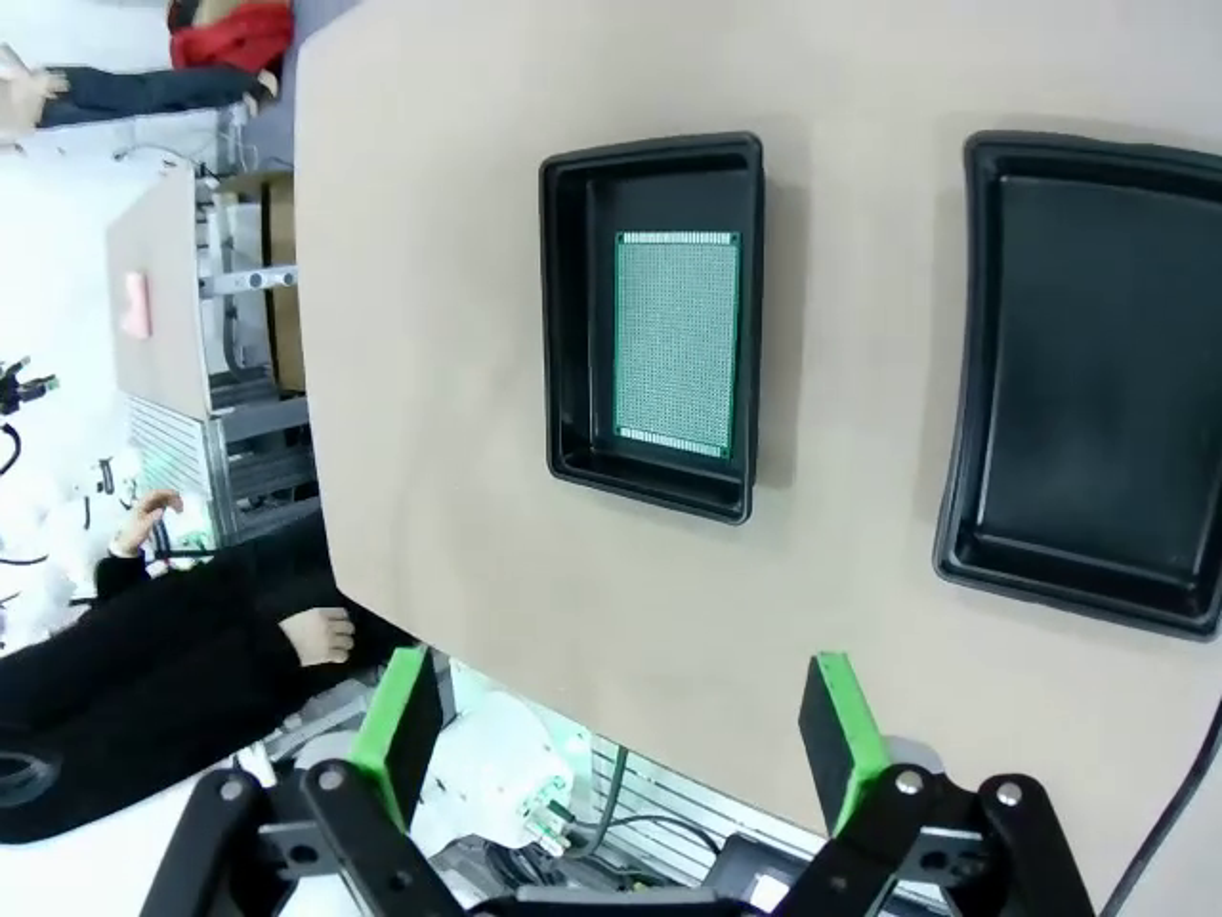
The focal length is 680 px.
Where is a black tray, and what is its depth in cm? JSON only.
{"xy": [680, 199], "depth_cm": 34.1}
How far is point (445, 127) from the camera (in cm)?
44.1
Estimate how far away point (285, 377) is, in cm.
177.8
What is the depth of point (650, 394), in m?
0.387
